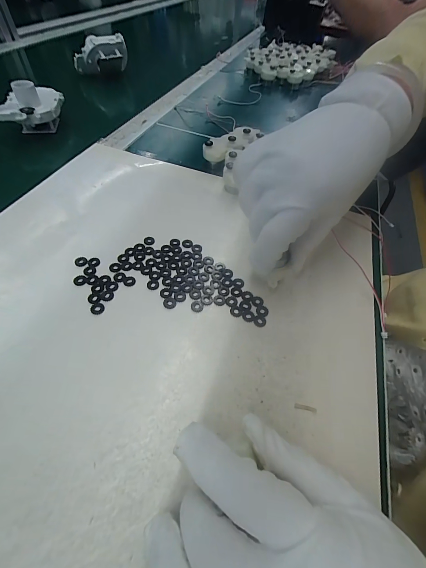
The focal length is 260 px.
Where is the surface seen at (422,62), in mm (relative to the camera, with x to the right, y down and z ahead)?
(161, -170, 200)

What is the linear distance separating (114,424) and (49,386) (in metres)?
0.055

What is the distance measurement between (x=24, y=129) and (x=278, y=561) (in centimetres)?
51.8

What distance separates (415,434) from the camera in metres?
0.212

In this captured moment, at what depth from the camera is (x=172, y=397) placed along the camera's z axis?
0.603 feet

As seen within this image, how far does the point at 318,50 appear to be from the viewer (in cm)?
66.7

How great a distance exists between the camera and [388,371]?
243 millimetres

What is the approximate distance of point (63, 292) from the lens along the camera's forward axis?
225 mm

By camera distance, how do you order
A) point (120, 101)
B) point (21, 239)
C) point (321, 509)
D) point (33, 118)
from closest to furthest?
point (321, 509) < point (21, 239) < point (33, 118) < point (120, 101)

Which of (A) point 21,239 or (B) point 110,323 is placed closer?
(B) point 110,323

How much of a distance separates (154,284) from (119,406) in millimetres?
102

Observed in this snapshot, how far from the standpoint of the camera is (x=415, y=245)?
136.9 cm

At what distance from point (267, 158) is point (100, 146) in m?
0.281

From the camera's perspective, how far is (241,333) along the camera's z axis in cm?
21.6

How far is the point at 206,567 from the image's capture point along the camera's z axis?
108 millimetres

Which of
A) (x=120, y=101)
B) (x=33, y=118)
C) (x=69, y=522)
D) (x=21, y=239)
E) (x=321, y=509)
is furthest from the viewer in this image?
(x=120, y=101)

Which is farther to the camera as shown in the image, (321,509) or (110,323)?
(110,323)

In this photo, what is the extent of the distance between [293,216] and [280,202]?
0.014 meters

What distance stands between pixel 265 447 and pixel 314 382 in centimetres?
7.3

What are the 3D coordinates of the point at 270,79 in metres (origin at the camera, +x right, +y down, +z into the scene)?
(0.120, -0.432, 0.549)

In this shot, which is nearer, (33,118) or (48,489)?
(48,489)

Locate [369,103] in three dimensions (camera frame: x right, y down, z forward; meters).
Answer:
(0.108, -0.123, 0.179)

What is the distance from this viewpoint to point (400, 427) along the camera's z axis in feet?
0.771
